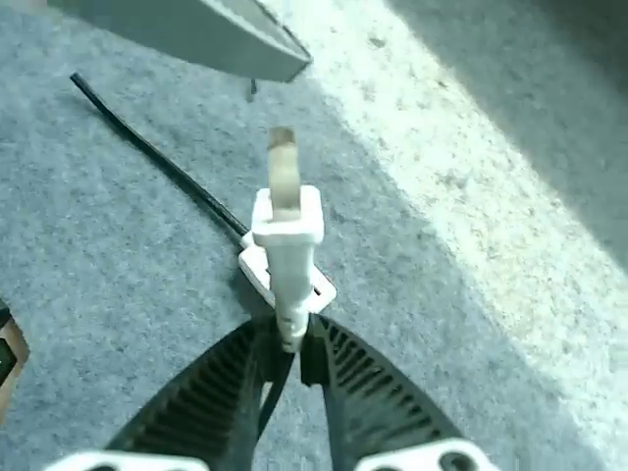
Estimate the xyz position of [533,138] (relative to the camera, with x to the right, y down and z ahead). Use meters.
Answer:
(0.138, -0.064, 0.294)

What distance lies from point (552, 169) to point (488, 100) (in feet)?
0.203

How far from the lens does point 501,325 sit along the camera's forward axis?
0.257m

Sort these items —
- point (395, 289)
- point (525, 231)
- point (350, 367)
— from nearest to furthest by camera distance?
point (350, 367) < point (395, 289) < point (525, 231)

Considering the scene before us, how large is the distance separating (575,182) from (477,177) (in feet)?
0.229

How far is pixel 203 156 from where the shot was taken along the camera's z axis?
252 mm

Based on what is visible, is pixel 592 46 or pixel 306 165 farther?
pixel 592 46

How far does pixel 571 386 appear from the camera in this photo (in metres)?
0.255

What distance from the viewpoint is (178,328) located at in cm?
22.7

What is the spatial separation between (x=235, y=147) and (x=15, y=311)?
138 mm

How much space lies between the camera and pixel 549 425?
0.247 metres

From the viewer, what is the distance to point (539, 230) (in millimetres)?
278

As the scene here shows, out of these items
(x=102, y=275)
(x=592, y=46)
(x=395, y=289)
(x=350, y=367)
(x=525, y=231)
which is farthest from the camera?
(x=592, y=46)

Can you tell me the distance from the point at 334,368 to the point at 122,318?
0.522 feet

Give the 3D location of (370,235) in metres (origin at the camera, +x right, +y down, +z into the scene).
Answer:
(0.027, -0.001, 0.257)

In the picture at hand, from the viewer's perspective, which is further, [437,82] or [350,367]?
[437,82]

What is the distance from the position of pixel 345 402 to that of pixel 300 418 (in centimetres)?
14.8

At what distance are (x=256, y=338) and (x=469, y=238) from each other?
0.190 m

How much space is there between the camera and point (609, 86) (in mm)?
318

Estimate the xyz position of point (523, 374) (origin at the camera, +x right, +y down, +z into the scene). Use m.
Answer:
(0.113, 0.078, 0.252)

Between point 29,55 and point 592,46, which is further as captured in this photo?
point 592,46

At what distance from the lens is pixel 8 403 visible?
0.205 m

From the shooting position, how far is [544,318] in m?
0.263
